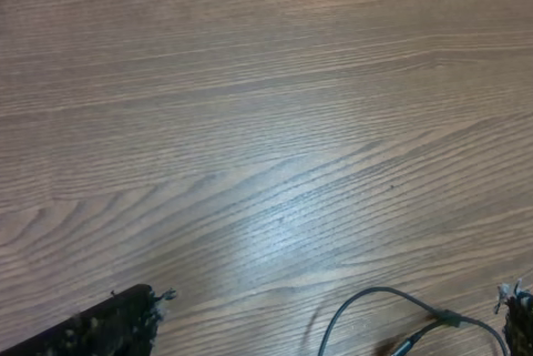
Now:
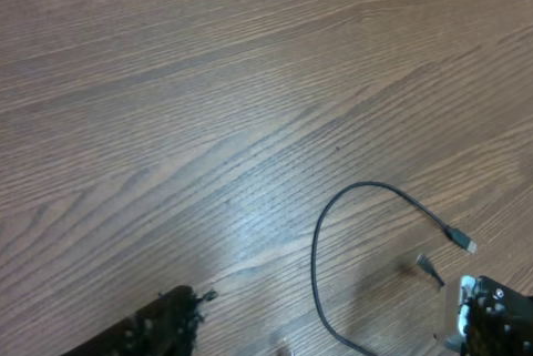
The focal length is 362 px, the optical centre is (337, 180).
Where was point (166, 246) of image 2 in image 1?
[218, 251]
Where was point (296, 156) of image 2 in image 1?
[352, 187]
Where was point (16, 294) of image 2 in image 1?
[81, 269]
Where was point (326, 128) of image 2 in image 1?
[384, 164]
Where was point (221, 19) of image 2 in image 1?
[305, 47]
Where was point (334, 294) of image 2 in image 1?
[365, 329]
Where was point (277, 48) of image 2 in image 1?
[351, 81]
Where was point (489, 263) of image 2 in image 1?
hidden
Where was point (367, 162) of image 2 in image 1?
[418, 205]
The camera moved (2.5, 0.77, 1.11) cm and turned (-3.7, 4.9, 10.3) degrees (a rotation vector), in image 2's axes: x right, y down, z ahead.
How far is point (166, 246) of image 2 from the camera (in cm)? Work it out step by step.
Same point in image 1: (218, 251)
Lens distortion: small
Without the rotation = (218, 251) rotated by (3.7, -4.9, -10.3) degrees = (198, 252)
Shift in x = 198 - 166 = 32 px
Pixels from centre = 198 - 337 = -139 px
Depth = (focal length * move right - pixels from centre * move ahead) / shift = (362 * 2.5 - (-139) * 1.11) / 32 = (905 - (-154.29)) / 32 = 1059.29 / 32 = 33.1 cm
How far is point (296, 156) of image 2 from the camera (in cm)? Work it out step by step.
Same point in image 1: (352, 187)
Lens distortion: small
Without the rotation = (352, 187) rotated by (3.7, -4.9, -10.3) degrees = (320, 164)
Shift in x = 320 - 296 = 24 px
Pixels from centre = 320 - 337 = -17 px
Depth = (focal length * move right - pixels from centre * move ahead) / shift = (362 * 2.5 - (-17) * 1.11) / 24 = (905 - (-18.87)) / 24 = 923.87 / 24 = 38.5 cm
